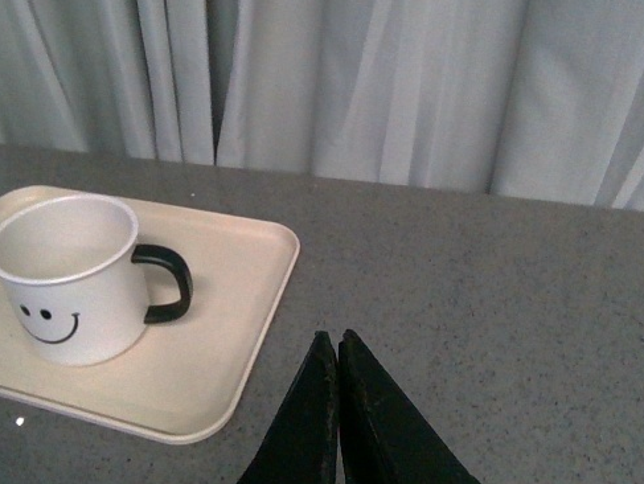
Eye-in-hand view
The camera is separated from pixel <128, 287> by 34.1 centimetres.
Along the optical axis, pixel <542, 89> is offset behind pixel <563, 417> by 12.4 centimetres.
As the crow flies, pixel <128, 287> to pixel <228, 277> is 11.4 centimetres.
